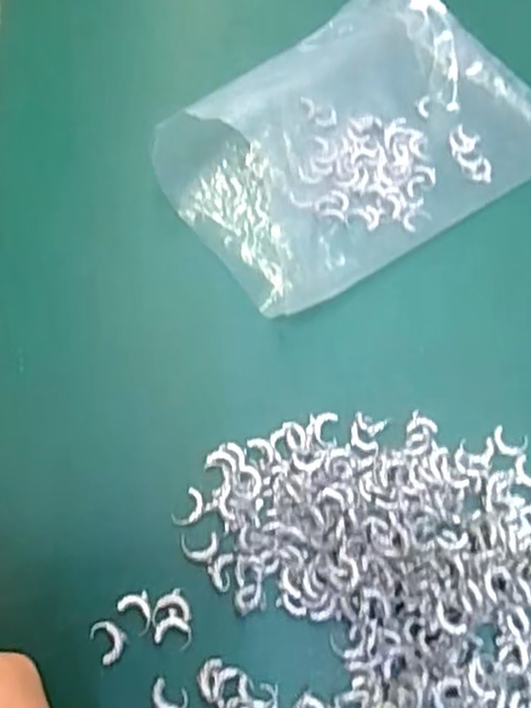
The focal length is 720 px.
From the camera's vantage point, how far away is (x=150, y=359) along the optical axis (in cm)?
33.2

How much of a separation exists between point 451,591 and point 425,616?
1.4cm

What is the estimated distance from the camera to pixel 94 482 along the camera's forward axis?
311mm

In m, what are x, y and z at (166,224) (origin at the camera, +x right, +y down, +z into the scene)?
(-0.051, -0.067, 0.354)

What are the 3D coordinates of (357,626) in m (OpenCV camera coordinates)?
(0.035, 0.104, 0.298)

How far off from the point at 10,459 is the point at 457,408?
0.22m

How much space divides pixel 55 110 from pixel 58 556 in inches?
9.55

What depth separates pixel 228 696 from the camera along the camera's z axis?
288mm

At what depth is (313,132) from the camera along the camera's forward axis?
37.2cm

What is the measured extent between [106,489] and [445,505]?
14.3 centimetres

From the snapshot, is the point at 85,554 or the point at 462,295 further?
the point at 462,295

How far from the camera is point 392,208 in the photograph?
359 mm

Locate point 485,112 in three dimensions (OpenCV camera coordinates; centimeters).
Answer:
(11.8, -13.2, 38.1)

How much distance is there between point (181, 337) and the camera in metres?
0.34

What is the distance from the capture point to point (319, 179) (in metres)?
0.36

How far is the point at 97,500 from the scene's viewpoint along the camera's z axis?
30.9cm

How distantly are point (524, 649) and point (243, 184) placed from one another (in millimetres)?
239

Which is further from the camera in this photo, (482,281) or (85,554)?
(482,281)

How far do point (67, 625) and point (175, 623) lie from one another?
0.04m

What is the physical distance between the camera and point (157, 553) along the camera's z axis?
0.30 metres
